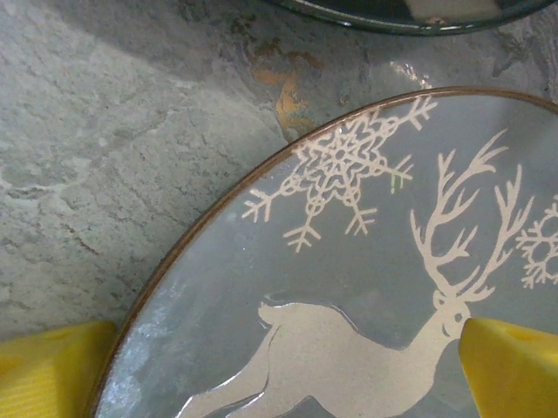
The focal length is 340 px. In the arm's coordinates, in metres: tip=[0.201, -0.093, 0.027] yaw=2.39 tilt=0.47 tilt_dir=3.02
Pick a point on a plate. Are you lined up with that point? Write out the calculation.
Plate: pixel (318, 296)
Spot straight below the gripper: (281, 329)
Error right in the picture ≈ 0.012 m
Error up in the picture ≈ 0.008 m
Picture right, in the arm's axes = (cos(yaw), sin(yaw)) = (cos(2.39), sin(2.39)) = (-0.731, 0.683)
Picture up, in the arm's axes = (-sin(yaw), cos(yaw)) = (-0.683, -0.731)
Move = error right * picture right + error up * picture up = 0.012 * (-0.731, 0.683) + 0.008 * (-0.683, -0.731) = (-0.014, 0.002) m
New position = tip + move = (0.201, -0.093) + (-0.014, 0.002) = (0.187, -0.091) m
Distance to move = sqrt((-0.014)^2 + 0.002^2) = 0.014 m
Lined up (within 0.02 m)? 0.014 < 0.02, so yes
